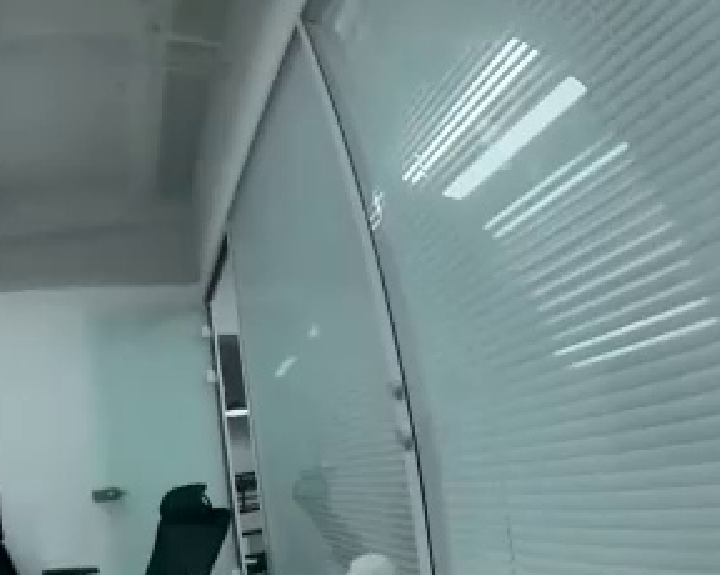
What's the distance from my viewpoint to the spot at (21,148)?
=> approx. 7 feet
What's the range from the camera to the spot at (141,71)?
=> approx. 7 feet
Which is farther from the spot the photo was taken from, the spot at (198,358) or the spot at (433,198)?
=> the spot at (198,358)
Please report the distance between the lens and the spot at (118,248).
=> approx. 8 feet
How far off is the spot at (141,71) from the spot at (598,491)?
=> approx. 9 feet
